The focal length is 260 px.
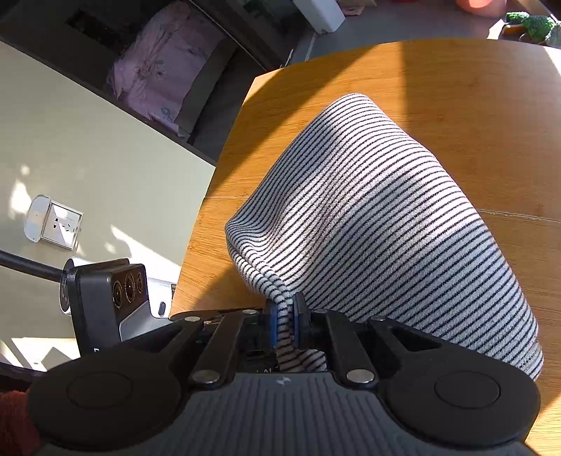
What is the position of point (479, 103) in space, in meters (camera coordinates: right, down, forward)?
(0.207, -0.144, 0.194)

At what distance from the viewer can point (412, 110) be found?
240 mm

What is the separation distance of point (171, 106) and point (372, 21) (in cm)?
128.0

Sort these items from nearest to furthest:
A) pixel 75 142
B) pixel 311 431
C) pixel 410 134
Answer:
pixel 311 431, pixel 410 134, pixel 75 142

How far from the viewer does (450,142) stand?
209mm

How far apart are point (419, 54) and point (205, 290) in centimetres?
43.7

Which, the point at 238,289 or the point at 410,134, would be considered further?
the point at 238,289

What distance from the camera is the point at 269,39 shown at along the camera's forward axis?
1083 millimetres

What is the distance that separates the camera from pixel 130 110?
61.6 centimetres

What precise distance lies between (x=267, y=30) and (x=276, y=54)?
0.158 m

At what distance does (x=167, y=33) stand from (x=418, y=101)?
168.1 centimetres

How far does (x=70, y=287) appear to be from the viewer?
0.357ft

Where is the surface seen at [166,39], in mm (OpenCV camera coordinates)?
(-742, -1228, 1131)

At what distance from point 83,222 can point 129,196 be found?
0.157 m

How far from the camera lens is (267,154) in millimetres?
348

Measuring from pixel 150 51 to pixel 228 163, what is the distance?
4.465 ft

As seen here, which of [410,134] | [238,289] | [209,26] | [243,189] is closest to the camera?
[410,134]

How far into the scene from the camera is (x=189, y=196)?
31.48 inches

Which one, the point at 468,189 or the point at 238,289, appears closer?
the point at 468,189

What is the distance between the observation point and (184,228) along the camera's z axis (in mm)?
793

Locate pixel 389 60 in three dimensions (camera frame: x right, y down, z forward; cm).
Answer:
(14.0, -24.3, 27.5)

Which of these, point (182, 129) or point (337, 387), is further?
point (182, 129)

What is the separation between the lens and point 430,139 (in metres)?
0.221
